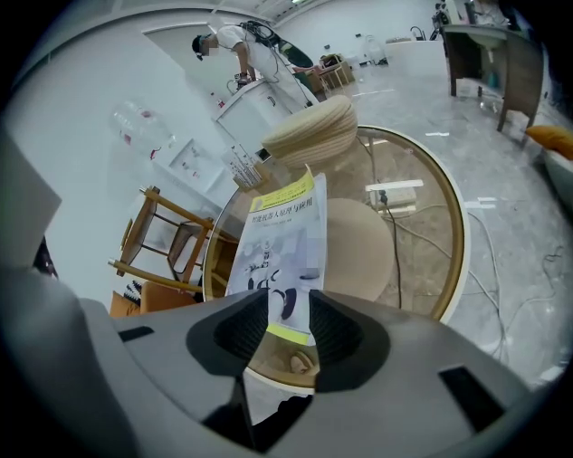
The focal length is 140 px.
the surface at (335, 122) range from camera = 19 cm
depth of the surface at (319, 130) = 21 cm
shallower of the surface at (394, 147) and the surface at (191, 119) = The surface at (394, 147)
